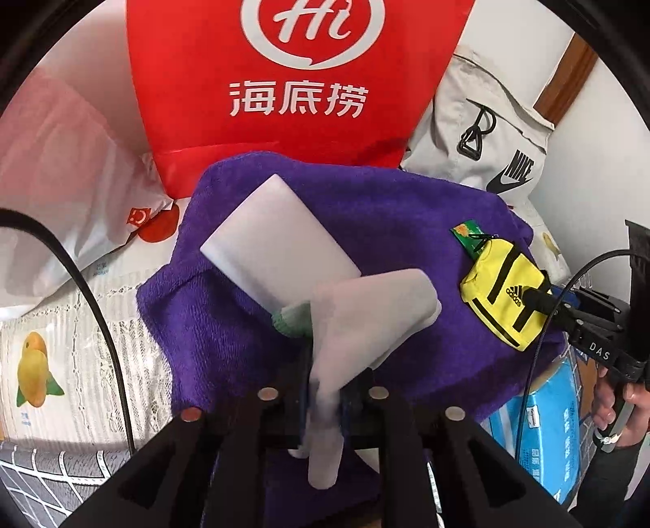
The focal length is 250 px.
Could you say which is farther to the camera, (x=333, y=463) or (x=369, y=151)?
(x=369, y=151)

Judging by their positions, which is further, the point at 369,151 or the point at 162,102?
the point at 369,151

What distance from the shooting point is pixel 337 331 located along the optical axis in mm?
91

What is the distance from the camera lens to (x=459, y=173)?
0.23 m

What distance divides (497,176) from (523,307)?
0.16 metres

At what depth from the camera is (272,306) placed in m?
0.12

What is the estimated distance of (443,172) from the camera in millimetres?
229

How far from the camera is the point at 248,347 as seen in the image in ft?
0.41

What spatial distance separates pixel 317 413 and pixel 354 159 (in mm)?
197

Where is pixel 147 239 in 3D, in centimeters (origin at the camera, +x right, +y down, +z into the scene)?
(-14.0, -3.5, 16.4)

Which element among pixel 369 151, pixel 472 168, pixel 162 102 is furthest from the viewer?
pixel 472 168

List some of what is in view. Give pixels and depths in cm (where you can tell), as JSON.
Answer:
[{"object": "pale Nike bag", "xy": [488, 134], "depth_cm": 19.2}, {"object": "white foam block", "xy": [280, 240], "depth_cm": 11.7}, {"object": "purple towel", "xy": [366, 211], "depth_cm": 21.1}, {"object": "white glove", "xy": [358, 317]}, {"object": "red paper bag", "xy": [284, 81], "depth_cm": 12.1}, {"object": "green sachet", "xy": [467, 234], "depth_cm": 23.4}]

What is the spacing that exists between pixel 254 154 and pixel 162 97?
0.280ft

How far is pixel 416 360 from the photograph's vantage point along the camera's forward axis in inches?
6.40

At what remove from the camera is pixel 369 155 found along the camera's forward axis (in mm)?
198

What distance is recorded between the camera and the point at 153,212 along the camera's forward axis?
17.0 centimetres

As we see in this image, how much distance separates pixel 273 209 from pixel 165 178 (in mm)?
129

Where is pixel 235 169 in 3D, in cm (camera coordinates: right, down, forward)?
(-6.3, -8.3, 16.4)
